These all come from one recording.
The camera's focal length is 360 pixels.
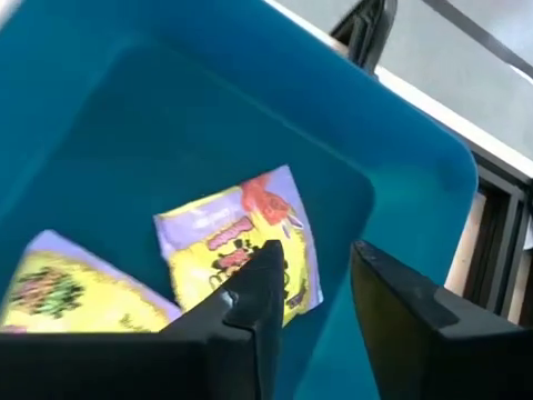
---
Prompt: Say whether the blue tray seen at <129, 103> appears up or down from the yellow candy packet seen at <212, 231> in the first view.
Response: Up

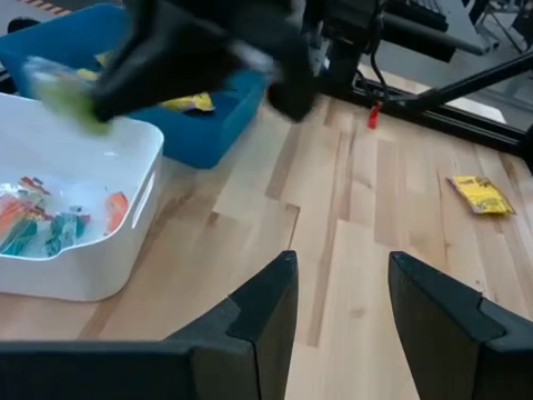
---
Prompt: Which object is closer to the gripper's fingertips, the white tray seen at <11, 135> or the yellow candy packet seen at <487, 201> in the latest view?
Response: The white tray

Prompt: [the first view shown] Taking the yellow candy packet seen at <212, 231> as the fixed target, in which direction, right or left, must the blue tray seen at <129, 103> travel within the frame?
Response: Right

